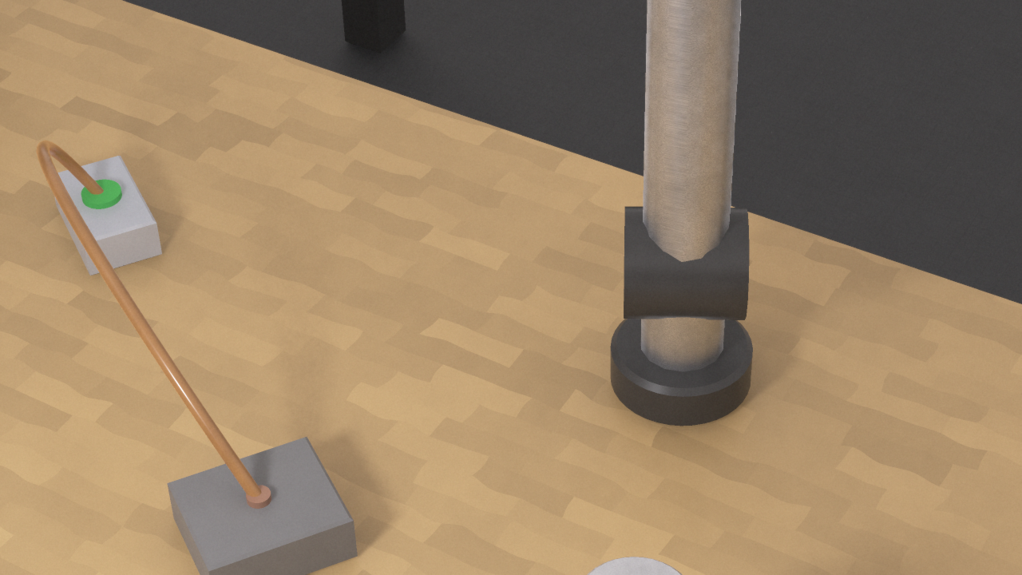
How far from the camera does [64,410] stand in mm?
1424

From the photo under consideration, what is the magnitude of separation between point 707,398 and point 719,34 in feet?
0.886

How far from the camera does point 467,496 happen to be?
1353 millimetres

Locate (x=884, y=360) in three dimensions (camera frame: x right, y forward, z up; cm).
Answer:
(25.9, 144.2, -5.1)

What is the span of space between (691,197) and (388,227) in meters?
0.340

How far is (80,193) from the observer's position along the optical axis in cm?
155.3

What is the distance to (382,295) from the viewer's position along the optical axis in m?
1.507

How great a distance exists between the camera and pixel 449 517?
1339 mm

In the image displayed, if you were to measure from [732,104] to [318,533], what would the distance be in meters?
0.367

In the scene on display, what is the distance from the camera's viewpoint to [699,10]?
47.78 inches

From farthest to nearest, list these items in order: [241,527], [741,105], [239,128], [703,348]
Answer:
[741,105], [239,128], [703,348], [241,527]

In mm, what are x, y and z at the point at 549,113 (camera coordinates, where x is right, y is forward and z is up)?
(55, 2968, 249)

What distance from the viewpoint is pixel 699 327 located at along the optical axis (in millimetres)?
1363

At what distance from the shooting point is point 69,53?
69.09 inches

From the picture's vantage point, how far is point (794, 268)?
1519 millimetres

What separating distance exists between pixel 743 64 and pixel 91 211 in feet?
5.472

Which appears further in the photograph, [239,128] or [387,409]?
[239,128]

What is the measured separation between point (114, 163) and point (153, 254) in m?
0.087

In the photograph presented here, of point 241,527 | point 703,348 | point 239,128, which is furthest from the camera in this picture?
point 239,128

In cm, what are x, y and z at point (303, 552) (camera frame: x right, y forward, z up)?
(-12.9, 128.9, -16.4)

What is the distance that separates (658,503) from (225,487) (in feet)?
0.912

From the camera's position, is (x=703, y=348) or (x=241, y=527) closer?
(x=241, y=527)
